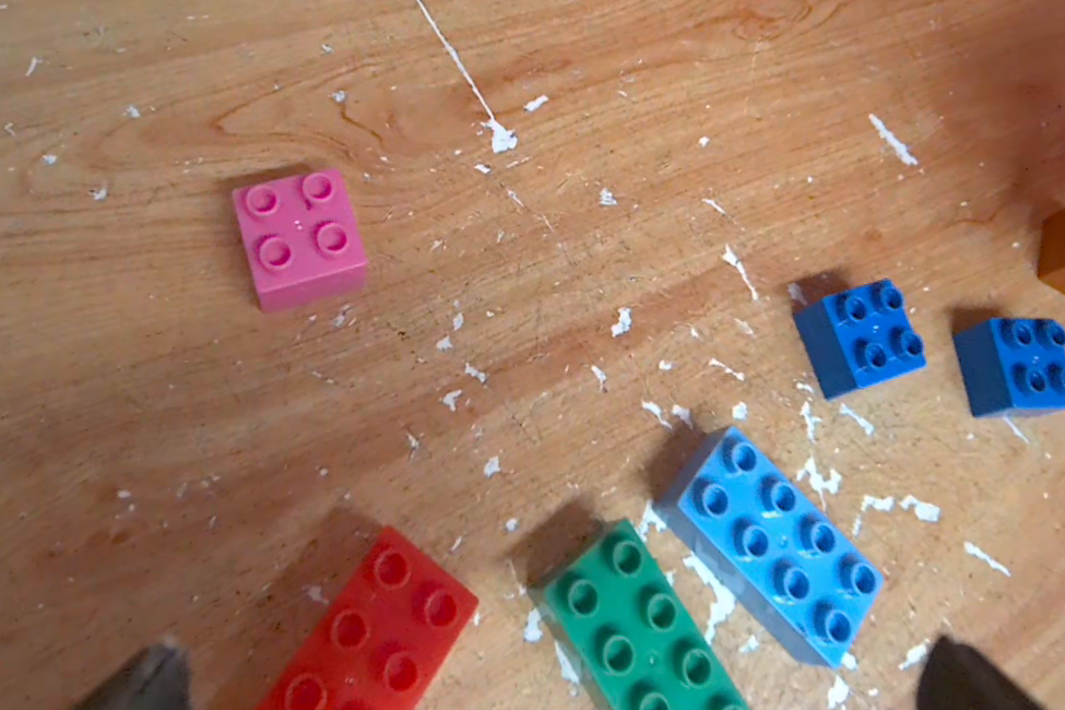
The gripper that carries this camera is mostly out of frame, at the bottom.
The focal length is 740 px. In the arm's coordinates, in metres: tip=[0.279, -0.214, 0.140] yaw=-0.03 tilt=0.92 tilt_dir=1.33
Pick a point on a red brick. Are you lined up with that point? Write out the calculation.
Red brick: pixel (346, 688)
Where the gripper would land if lowered straight down: (436, 648)
Gap right in the picture: about -0.022 m
Gap up in the picture: about -0.009 m
Picture right, in the arm's axes = (cos(yaw), sin(yaw)) = (cos(-0.03), sin(-0.03)) = (1.000, -0.030)
Picture up, in the arm's axes = (-sin(yaw), cos(yaw)) = (0.030, 1.000)
Move = gap right * picture right + gap up * picture up = -0.022 * (1.000, -0.030) + (-0.009) * (0.030, 1.000) = (-0.022, -0.008) m
Target = tip + move = (0.279, -0.214) + (-0.022, -0.008) = (0.257, -0.222) m
Length of the move = sqrt((-0.022)^2 + (-0.008)^2) = 0.023 m
Lined up (within 0.02 m)? 0.023 >= 0.02, so no
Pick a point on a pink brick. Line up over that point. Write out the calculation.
Pink brick: pixel (300, 237)
Where the gripper would land if lowered straight down: (436, 648)
Gap right in the picture: about -0.046 m
Gap up in the picture: about 0.103 m
Picture right, in the arm's axes = (cos(yaw), sin(yaw)) = (cos(-0.03), sin(-0.03)) = (1.000, -0.030)
Picture up, in the arm's axes = (-sin(yaw), cos(yaw)) = (0.030, 1.000)
Move = gap right * picture right + gap up * picture up = -0.046 * (1.000, -0.030) + 0.103 * (0.030, 1.000) = (-0.043, 0.104) m
Target = tip + move = (0.279, -0.214) + (-0.043, 0.104) = (0.236, -0.110) m
Length of the move = sqrt((-0.043)^2 + 0.104^2) = 0.113 m
Lined up before moving (within 0.02 m)? 0.113 >= 0.02, so no
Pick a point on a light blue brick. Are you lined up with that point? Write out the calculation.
Light blue brick: pixel (776, 542)
Where the gripper would land if lowered straight down: (436, 648)
Gap right in the picture: about 0.102 m
Gap up in the picture: about 0.026 m
Picture right, in the arm's axes = (cos(yaw), sin(yaw)) = (cos(-0.03), sin(-0.03)) = (1.000, -0.030)
Picture up, in the arm's axes = (-sin(yaw), cos(yaw)) = (0.030, 1.000)
Move = gap right * picture right + gap up * picture up = 0.102 * (1.000, -0.030) + 0.026 * (0.030, 1.000) = (0.103, 0.023) m
Target = tip + move = (0.279, -0.214) + (0.103, 0.023) = (0.382, -0.191) m
Length of the move = sqrt(0.103^2 + 0.023^2) = 0.106 m
Lined up (within 0.02 m)? 0.106 >= 0.02, so no
